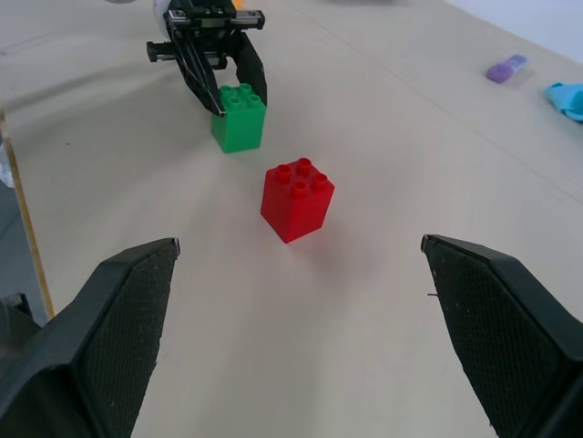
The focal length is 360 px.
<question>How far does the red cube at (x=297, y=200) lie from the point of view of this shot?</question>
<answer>20.8 centimeters</answer>
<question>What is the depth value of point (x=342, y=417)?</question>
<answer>16.5 centimeters</answer>
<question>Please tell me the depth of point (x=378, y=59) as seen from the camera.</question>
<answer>47.5 centimeters</answer>
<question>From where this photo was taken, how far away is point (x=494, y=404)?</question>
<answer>7.1 centimeters</answer>
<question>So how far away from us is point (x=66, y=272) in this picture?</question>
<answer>19.7 centimeters</answer>
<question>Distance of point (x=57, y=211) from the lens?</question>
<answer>22.3 centimeters</answer>
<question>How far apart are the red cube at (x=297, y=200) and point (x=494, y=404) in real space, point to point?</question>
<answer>14.9 centimeters</answer>
